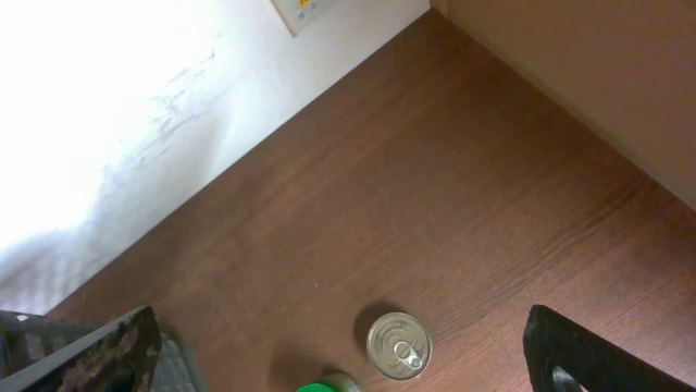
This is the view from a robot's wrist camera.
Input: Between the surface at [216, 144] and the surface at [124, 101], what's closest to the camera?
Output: surface at [124, 101]
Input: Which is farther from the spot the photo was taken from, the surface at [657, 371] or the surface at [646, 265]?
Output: surface at [646, 265]
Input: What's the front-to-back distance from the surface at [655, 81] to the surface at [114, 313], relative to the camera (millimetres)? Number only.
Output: 234
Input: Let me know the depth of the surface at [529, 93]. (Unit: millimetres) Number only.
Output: 496
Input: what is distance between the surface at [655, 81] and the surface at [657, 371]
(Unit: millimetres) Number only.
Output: 407
